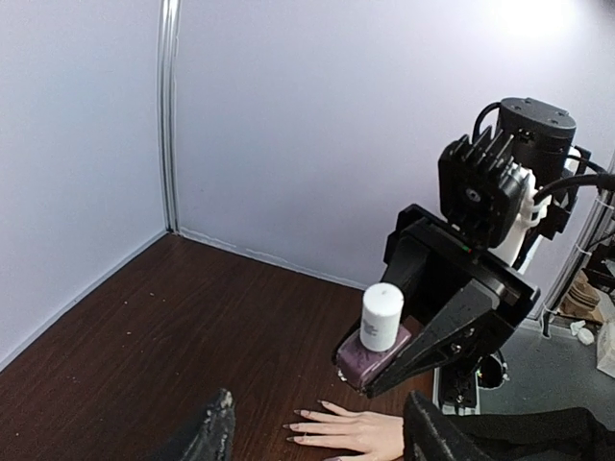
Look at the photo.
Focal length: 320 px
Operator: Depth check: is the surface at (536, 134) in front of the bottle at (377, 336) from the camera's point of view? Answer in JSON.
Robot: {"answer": false}
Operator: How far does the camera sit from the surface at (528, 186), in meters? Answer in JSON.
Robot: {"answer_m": 0.121}
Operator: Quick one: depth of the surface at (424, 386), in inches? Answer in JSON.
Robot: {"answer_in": 19.7}
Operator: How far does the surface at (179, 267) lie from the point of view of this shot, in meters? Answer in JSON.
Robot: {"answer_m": 0.699}
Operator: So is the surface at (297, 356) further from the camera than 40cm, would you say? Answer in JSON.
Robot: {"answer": true}
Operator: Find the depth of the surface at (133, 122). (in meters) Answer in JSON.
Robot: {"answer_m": 0.631}
